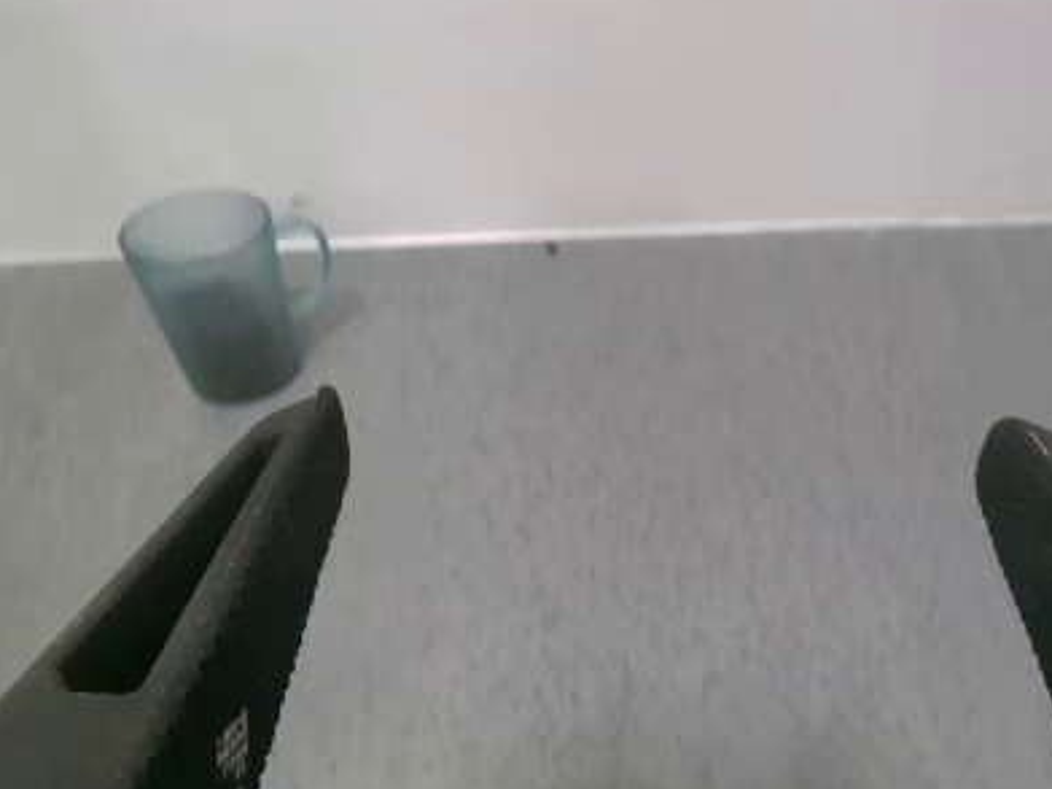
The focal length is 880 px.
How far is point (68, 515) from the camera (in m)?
0.494
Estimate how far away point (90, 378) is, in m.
0.583
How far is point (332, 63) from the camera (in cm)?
60.6
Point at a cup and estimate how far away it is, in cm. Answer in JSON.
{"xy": [178, 227], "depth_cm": 53.1}
